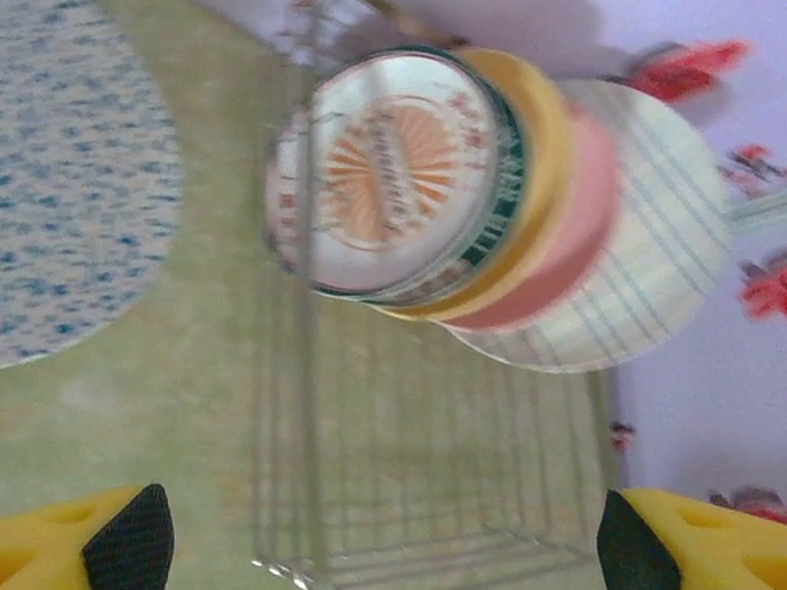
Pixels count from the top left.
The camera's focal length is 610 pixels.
Input: From the camera, how far is the patterned plate at (31, 181)? (in centimetres) Digits only.
Output: 33.4
Input: Does reaching the pink plate at (571, 254) mean moving the hand left or right?
Output: right
Input: Lateral offset direction of the patterned plate at (31, 181) relative to the TCP: left or right?
Output: left
Input: what's the forward distance to the pink plate at (571, 254) from the fingertips along the tool axis
(in centimetres) Digits only.
Output: 33.8
